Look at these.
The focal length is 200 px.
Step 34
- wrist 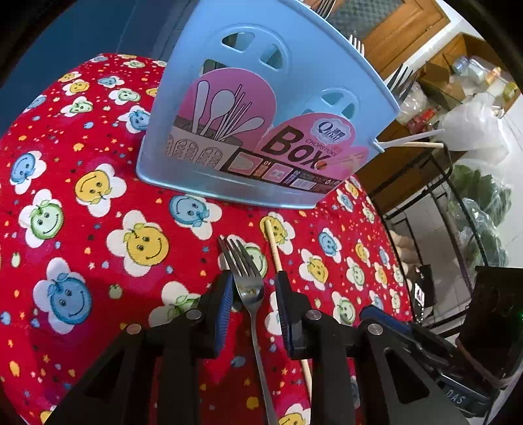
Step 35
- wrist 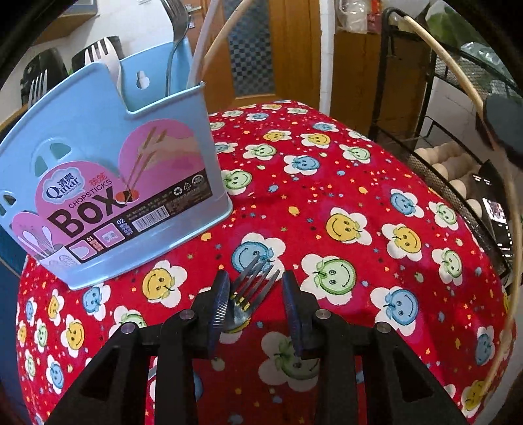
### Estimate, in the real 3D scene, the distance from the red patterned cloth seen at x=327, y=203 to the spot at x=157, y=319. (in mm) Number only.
160

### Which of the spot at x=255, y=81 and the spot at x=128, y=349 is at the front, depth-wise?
spot at x=128, y=349

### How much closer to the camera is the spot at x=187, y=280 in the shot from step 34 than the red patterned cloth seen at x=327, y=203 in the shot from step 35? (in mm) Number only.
52

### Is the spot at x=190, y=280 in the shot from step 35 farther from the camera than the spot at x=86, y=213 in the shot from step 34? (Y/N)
Y

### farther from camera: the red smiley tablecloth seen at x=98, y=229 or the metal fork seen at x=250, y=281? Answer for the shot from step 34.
metal fork

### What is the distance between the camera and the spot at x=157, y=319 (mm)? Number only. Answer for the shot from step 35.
115

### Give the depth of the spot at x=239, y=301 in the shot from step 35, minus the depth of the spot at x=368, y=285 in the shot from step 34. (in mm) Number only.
-97

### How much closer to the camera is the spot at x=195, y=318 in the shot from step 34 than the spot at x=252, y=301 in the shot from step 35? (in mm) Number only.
45

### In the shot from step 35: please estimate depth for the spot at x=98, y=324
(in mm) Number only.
109

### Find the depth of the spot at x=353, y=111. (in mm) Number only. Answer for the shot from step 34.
103

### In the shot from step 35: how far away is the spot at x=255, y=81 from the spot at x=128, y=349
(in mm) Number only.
1382

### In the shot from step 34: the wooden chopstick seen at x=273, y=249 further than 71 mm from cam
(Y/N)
Y

